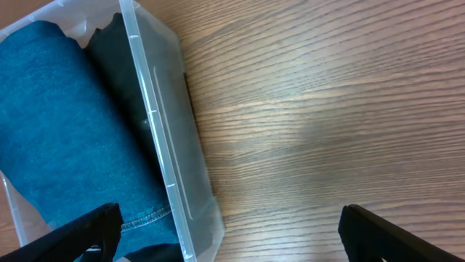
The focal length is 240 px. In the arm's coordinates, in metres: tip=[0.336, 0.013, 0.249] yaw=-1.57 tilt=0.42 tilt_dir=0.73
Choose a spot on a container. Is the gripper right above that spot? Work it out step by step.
Container: at (81, 15)
Going straight down, the gripper lands at: (282, 133)
Gap right in the picture: about -0.242 m
Gap up in the picture: about 0.154 m
Picture right, in the arm's axes = (cos(yaw), sin(yaw)) = (cos(-1.57), sin(-1.57)) = (0.001, -1.000)
Picture up, in the arm's axes = (-sin(yaw), cos(yaw)) = (1.000, 0.001)
Move = gap right * picture right + gap up * picture up = -0.242 * (0.001, -1.000) + 0.154 * (1.000, 0.001) = (0.154, 0.242) m
Goal = tip + move = (0.336, 0.013) + (0.154, 0.242) = (0.490, 0.255) m
Distance to move = sqrt(0.154^2 + 0.242^2) = 0.287 m
Lined up (within 0.02 m)? 0.287 >= 0.02, so no
